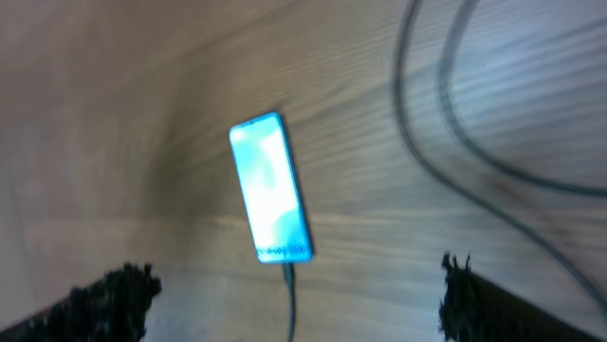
the phone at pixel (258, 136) L/R of the gripper: left
forward reach from the fingertips to the phone: 245 mm
